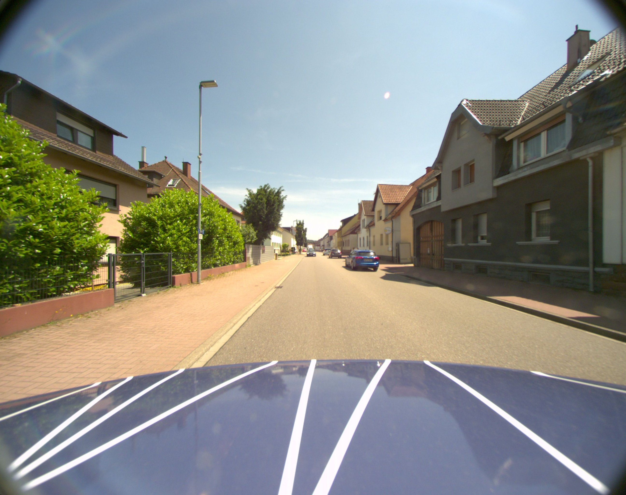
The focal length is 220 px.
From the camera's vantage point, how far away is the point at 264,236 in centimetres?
1883

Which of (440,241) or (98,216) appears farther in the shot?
(440,241)

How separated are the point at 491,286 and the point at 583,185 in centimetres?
422

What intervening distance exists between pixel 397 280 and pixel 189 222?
33.3ft

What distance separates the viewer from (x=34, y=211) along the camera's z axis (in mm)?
3935

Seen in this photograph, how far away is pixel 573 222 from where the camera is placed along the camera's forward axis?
713cm

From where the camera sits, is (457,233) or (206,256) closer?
(206,256)

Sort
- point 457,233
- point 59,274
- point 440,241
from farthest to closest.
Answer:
1. point 440,241
2. point 457,233
3. point 59,274

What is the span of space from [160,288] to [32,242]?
4.46 m

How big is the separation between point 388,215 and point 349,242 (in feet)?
81.1

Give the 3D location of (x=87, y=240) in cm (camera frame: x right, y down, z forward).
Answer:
(-539, -23, 522)

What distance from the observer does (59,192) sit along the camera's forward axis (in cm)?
454

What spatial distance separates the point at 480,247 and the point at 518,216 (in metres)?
2.31

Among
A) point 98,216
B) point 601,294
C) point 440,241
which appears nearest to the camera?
point 98,216

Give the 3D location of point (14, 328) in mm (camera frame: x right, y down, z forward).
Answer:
(-5002, 1302, 3662)

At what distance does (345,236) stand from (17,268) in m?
51.6

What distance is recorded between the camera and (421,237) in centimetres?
1744

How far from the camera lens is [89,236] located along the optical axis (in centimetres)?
521

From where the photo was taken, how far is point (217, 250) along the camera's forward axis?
455 inches

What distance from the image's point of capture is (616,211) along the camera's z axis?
6152 millimetres

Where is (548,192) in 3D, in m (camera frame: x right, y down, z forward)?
(8.42, -2.04, 7.89)

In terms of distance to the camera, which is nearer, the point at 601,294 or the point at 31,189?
the point at 31,189

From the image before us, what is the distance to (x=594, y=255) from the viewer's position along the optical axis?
21.8 feet
